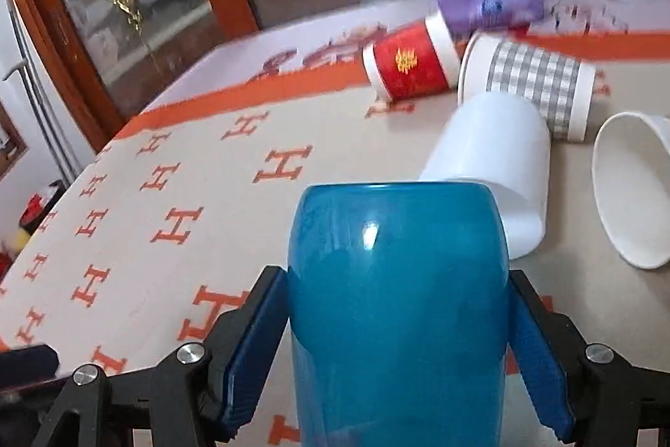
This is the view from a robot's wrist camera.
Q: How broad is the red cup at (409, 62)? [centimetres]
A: about 7.9cm
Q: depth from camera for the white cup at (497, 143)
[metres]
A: about 0.184m
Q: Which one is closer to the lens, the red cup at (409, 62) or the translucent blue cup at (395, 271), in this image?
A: the translucent blue cup
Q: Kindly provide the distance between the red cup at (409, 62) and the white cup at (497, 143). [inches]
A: about 6.3in
